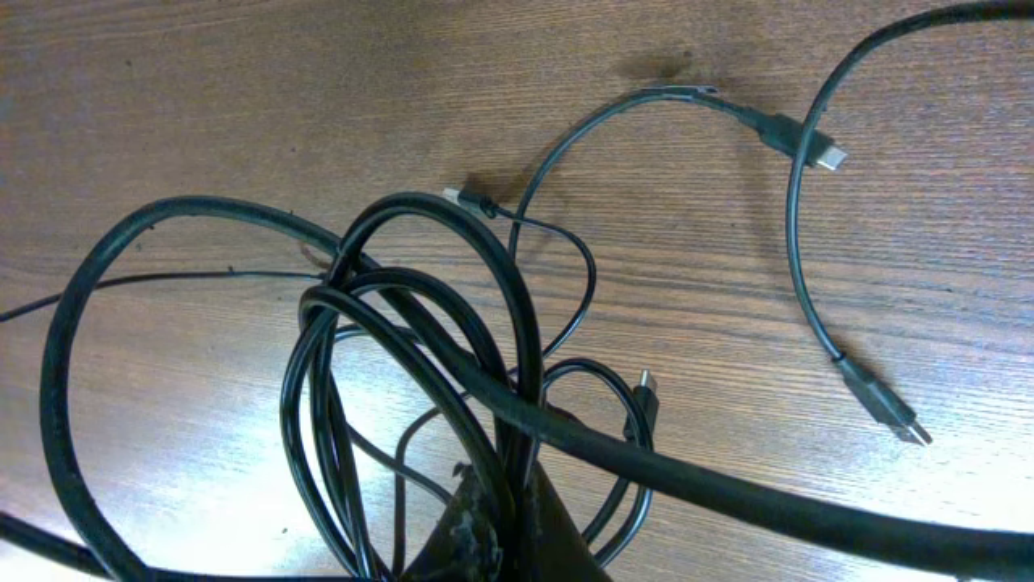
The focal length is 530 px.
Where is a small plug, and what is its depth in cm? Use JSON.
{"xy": [884, 404], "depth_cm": 21.9}
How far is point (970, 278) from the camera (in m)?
0.200
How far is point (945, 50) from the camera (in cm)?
19.0
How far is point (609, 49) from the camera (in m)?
0.233
